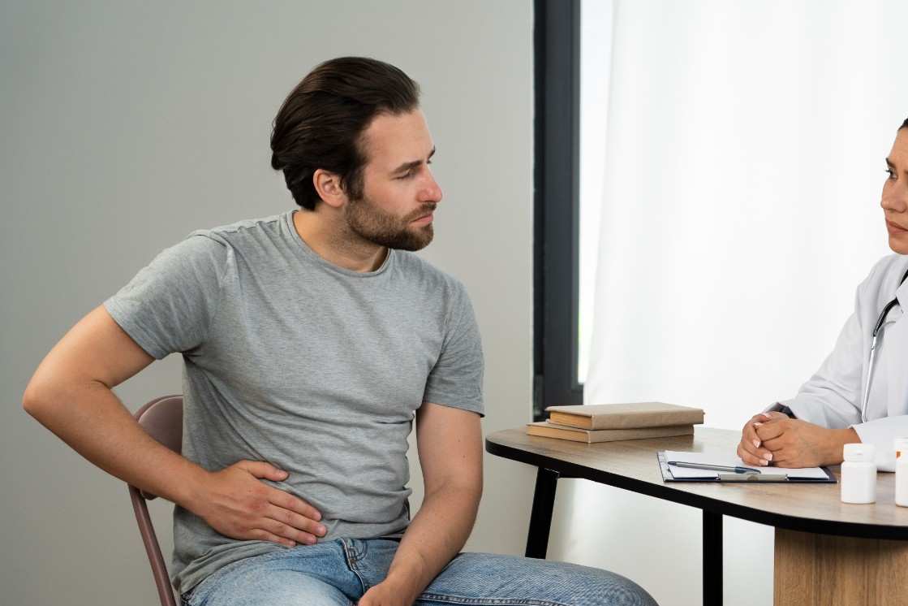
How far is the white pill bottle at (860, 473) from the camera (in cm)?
460.8
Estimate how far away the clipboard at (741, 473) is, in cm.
481.5
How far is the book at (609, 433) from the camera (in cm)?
534.0
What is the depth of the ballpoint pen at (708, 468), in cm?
486.2
